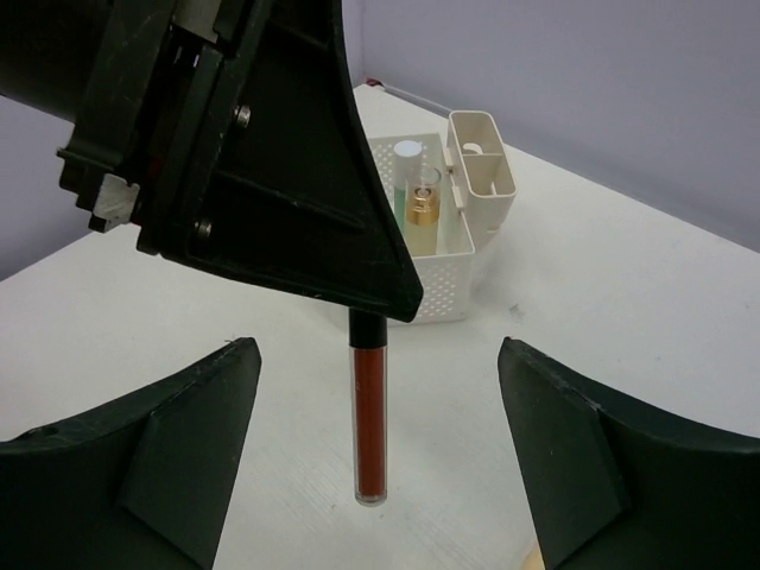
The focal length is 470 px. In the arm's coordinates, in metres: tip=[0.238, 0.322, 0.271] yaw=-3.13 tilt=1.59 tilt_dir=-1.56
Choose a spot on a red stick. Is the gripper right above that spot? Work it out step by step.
Red stick: pixel (369, 422)
Where the gripper would land: (380, 394)
Error right in the image ≈ -0.004 m
Error up in the image ≈ -0.007 m
Image right, in the arm's axes = (cos(yaw), sin(yaw)) = (cos(-3.13), sin(-3.13)) = (-1.000, -0.012)
Image up, in the arm's axes = (-sin(yaw), cos(yaw)) = (0.012, -1.000)
Move = error right * image right + error up * image up = -0.004 * (-1.000, -0.012) + (-0.007) * (0.012, -1.000) = (0.004, 0.007) m
New position = tip + move = (0.238, 0.322) + (0.004, 0.007) = (0.242, 0.329) m
Length of the move = sqrt(0.004^2 + 0.007^2) = 0.008 m
Lined up (within 0.02 m)? 0.008 < 0.02, so yes
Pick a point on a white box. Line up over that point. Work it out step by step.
White box: pixel (439, 285)
Where the gripper would land: (380, 394)
Error right in the image ≈ 0.047 m
Error up in the image ≈ 0.211 m
Image right, in the arm's axes = (cos(yaw), sin(yaw)) = (cos(-3.13), sin(-3.13)) = (-1.000, -0.012)
Image up, in the arm's axes = (-sin(yaw), cos(yaw)) = (0.012, -1.000)
Move = error right * image right + error up * image up = 0.047 * (-1.000, -0.012) + 0.211 * (0.012, -1.000) = (-0.044, -0.212) m
New position = tip + move = (0.238, 0.322) + (-0.044, -0.212) = (0.194, 0.110) m
Length of the move = sqrt((-0.044)^2 + (-0.212)^2) = 0.217 m
Lined up before the move (within 0.02 m)? 0.217 >= 0.02, so no
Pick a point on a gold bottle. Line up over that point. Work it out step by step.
Gold bottle: pixel (420, 204)
Where the gripper would land: (380, 394)
Error right in the image ≈ 0.032 m
Error up in the image ≈ 0.289 m
Image right, in the arm's axes = (cos(yaw), sin(yaw)) = (cos(-3.13), sin(-3.13)) = (-1.000, -0.012)
Image up, in the arm's axes = (-sin(yaw), cos(yaw)) = (0.012, -1.000)
Move = error right * image right + error up * image up = 0.032 * (-1.000, -0.012) + 0.289 * (0.012, -1.000) = (-0.029, -0.289) m
New position = tip + move = (0.238, 0.322) + (-0.029, -0.289) = (0.209, 0.033) m
Length of the move = sqrt((-0.029)^2 + (-0.289)^2) = 0.290 m
Lined up before the move (within 0.02 m)? 0.290 >= 0.02, so no
